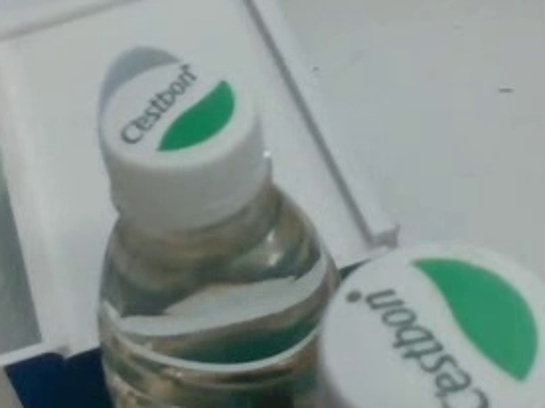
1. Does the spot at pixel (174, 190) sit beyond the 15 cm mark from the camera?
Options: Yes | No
Yes
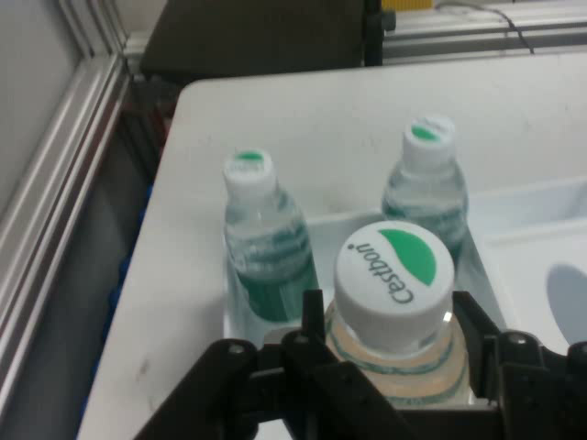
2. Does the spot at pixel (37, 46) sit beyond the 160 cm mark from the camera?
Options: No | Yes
No
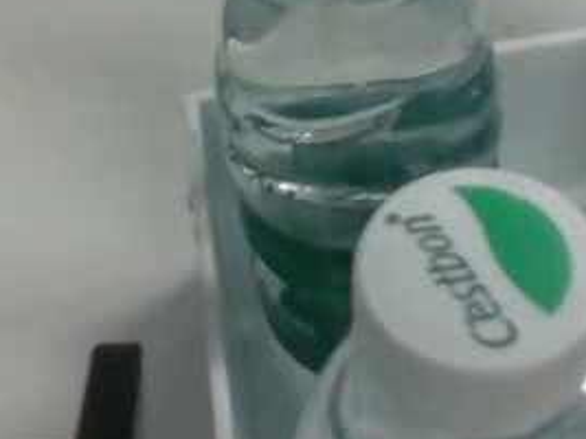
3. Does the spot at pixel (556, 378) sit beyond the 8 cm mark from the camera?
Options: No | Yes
Yes
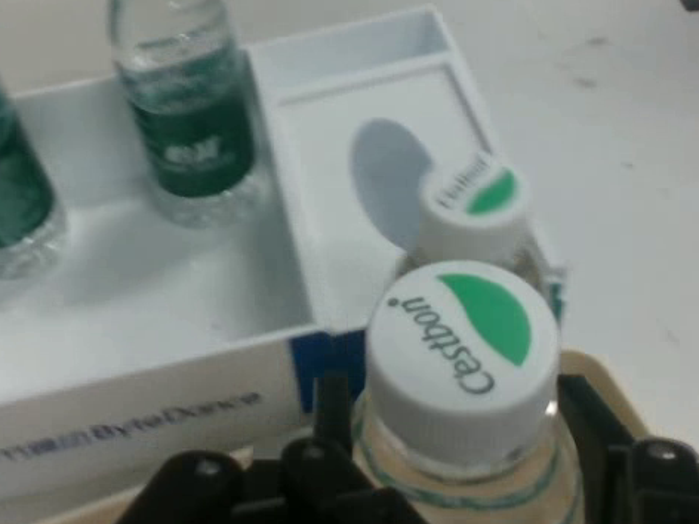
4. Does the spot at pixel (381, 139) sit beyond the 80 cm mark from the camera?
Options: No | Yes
No
